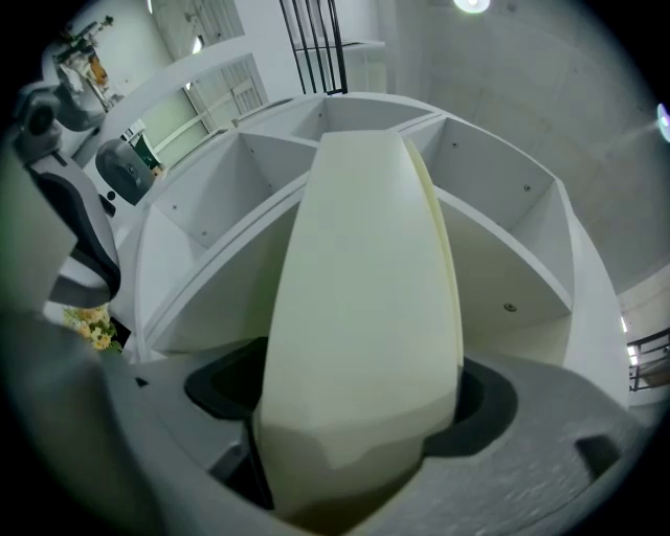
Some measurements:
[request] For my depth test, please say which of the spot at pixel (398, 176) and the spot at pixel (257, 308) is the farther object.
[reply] the spot at pixel (257, 308)
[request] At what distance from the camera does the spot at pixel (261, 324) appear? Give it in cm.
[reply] 19.5cm
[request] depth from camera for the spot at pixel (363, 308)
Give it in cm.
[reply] 4.0cm
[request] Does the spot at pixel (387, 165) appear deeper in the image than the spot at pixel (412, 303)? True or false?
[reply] true
